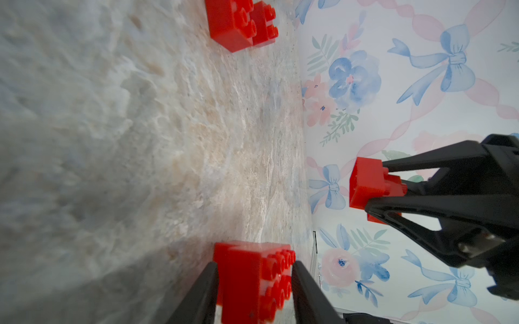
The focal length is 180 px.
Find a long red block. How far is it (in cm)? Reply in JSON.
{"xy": [231, 25], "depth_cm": 11.8}
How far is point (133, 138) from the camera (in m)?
0.072
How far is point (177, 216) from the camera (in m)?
0.089
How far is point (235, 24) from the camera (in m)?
0.119
